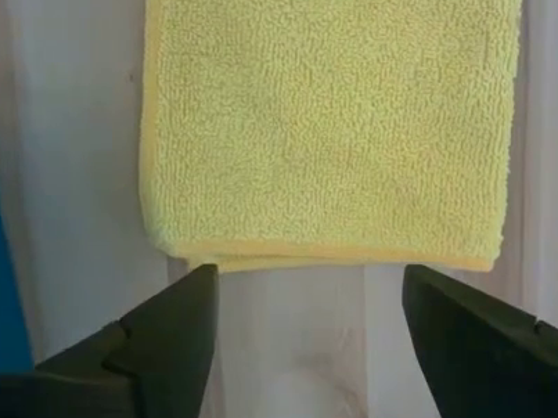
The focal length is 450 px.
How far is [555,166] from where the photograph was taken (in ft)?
0.695

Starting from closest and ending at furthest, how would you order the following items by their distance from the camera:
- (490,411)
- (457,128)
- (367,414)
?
(490,411) → (457,128) → (367,414)

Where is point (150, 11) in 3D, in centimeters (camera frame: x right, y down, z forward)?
(-4.9, -7.6, 17.0)

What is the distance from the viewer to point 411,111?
194 mm

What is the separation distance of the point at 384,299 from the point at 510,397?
14.3cm

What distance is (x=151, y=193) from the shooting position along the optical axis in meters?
0.180

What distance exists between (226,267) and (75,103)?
0.091m

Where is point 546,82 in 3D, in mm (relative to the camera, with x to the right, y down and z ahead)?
(121, -57, 204)

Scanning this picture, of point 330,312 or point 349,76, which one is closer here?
point 349,76

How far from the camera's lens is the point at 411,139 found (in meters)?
0.196

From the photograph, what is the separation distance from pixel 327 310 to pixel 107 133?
123 millimetres

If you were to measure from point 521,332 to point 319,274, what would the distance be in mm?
134

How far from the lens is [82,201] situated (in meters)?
0.183

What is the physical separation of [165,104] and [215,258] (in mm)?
67

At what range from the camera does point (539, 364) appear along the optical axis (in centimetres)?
6.2

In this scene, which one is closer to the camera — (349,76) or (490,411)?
(490,411)

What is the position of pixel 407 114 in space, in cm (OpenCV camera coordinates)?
(5.5, -4.1, 19.4)

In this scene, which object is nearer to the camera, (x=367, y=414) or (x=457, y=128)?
(x=457, y=128)

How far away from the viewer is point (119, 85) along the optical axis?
0.178 meters

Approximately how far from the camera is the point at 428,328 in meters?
0.094

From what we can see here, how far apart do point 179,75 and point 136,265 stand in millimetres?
81

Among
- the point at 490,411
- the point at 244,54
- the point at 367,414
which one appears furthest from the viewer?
the point at 367,414

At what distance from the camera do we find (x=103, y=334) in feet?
0.226
